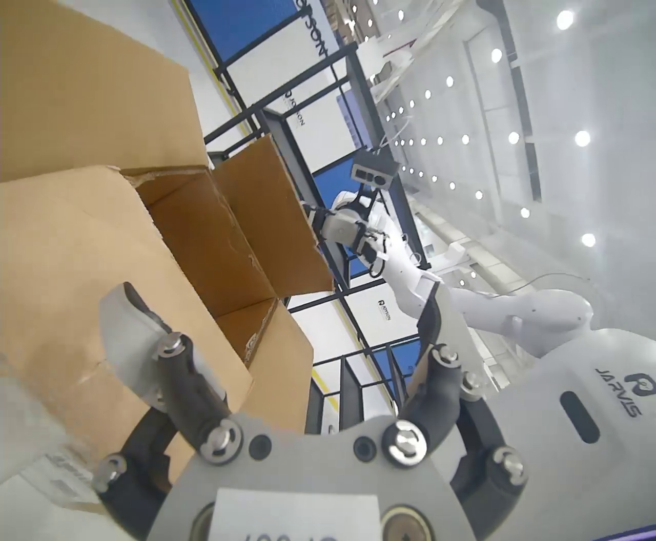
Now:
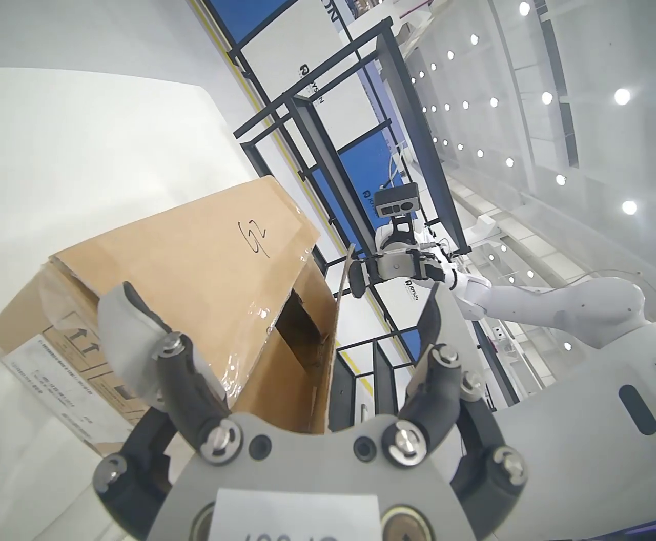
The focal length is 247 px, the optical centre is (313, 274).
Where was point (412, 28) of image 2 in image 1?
[394, 67]
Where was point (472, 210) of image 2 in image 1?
[444, 237]
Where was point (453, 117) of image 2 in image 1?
[429, 151]
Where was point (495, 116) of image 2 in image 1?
[467, 152]
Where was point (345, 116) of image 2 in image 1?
[323, 140]
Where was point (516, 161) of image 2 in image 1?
[485, 194]
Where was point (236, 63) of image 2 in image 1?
[221, 80]
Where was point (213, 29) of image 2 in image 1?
[203, 46]
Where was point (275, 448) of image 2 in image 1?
on the gripper
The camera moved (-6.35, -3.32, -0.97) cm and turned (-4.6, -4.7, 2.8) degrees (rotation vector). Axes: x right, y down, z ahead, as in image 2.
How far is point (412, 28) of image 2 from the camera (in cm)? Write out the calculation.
Same point in image 1: (394, 67)
Lens distortion: too large to triangulate
Depth ≈ 381.9 cm
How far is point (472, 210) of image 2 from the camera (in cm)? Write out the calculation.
Same point in image 1: (444, 237)
Lens distortion: small
With the camera's turn undone = (444, 237) rotated by (4.6, 4.7, -2.8) degrees = (471, 207)
Parallax in y = 207 − 210 = -3 px, too small to triangulate
Depth ≈ 524.9 cm
